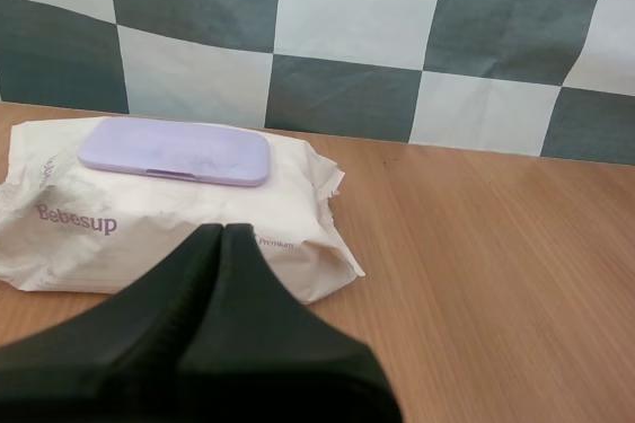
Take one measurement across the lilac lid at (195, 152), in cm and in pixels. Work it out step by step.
Real span ~ 10.8 cm
Opposite edges: (86, 139), (269, 161)
Apparent span = sqrt((269 - 86)**2 + (161 - 139)**2) = 184 px
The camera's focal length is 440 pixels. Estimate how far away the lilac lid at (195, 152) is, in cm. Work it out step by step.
Distance = focal length * real span / apparent span = 440 * 10.8 / 184 = 25.8 cm
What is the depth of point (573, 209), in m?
0.402
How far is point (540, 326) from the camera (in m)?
0.282
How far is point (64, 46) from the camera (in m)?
0.425
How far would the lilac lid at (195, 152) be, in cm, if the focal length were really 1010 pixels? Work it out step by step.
Distance = focal length * real span / apparent span = 1010 * 10.8 / 184 = 59.3 cm
